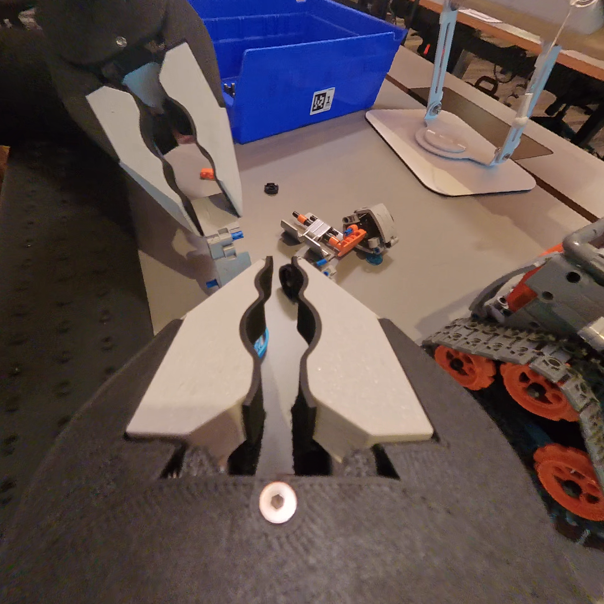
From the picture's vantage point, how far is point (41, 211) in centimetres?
23.9

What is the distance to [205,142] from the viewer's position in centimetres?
18.0

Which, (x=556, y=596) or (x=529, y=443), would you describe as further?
(x=529, y=443)

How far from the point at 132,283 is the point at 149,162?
8.9 centimetres

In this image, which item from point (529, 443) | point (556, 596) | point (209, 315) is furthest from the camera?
point (529, 443)

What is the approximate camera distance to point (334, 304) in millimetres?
102

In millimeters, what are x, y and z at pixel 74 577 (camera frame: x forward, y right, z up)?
(41, -31, -37)

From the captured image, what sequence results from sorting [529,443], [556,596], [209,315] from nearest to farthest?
[556,596]
[209,315]
[529,443]

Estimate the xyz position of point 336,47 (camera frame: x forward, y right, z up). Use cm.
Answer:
(36.2, 4.0, 30.8)

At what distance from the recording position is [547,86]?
5.068 feet

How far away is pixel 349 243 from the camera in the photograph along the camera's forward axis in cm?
26.0

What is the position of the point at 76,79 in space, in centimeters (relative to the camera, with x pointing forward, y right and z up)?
(16.7, -13.4, 13.1)

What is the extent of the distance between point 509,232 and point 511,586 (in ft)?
1.266

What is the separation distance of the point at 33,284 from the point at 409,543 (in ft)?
0.842

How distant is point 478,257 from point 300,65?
11.51 inches

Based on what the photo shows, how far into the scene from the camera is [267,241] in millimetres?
290

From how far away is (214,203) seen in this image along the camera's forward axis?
20.0 centimetres

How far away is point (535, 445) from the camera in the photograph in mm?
210

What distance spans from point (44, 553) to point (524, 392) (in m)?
0.215

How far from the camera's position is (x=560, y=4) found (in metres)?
0.261

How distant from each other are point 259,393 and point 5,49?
0.387m

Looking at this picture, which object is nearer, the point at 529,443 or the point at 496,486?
the point at 496,486
